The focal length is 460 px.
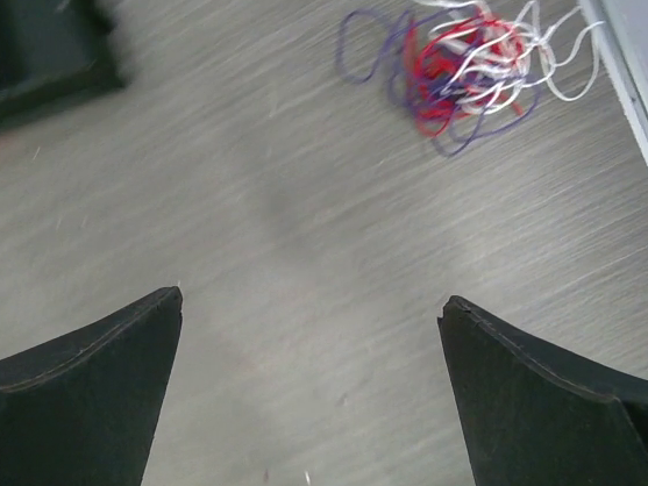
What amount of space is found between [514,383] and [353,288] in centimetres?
27.1

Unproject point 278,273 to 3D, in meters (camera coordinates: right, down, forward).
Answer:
(-0.036, 0.025, 0.364)

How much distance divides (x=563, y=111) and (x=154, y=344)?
1.150ft

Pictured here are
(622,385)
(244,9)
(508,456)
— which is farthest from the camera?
(244,9)

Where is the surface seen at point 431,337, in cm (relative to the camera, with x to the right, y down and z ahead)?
(8.7, 7.7, 36.9)

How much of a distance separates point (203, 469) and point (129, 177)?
0.250m

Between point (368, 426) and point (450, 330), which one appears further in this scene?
point (368, 426)

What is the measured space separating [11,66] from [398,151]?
30.7 centimetres

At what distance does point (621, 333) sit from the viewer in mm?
369

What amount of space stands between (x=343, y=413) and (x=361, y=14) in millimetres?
316

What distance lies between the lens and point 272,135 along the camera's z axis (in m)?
0.354

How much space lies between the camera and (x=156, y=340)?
127 mm

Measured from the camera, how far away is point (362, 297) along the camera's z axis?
14.41 inches

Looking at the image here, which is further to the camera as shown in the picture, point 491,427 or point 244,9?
point 244,9

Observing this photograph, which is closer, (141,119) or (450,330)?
(450,330)

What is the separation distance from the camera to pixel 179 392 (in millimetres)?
373

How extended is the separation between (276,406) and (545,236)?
257mm

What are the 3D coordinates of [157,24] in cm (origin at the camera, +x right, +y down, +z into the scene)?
(-12.7, -16.7, 34.7)

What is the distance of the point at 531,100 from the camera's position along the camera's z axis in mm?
352

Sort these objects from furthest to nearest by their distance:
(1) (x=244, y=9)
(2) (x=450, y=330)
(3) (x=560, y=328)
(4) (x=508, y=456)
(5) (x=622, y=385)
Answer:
(3) (x=560, y=328) → (1) (x=244, y=9) → (2) (x=450, y=330) → (4) (x=508, y=456) → (5) (x=622, y=385)

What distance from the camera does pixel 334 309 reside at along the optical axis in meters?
0.367

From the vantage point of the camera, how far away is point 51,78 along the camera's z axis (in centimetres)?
30.7

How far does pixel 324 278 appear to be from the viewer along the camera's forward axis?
36.4cm
